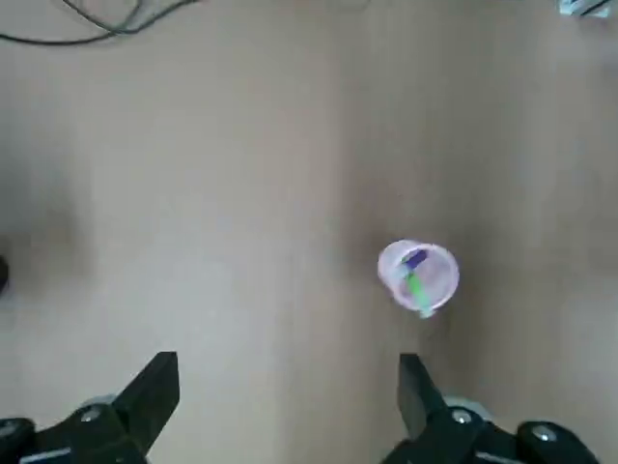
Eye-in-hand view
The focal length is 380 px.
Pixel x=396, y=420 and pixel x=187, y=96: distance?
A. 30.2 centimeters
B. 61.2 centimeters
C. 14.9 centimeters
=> B.
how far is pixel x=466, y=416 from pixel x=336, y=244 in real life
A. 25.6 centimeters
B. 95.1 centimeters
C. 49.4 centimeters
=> C.
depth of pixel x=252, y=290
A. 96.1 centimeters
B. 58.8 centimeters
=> B.
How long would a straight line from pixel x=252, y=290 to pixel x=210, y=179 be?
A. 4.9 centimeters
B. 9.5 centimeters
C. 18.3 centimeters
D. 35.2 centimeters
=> C.
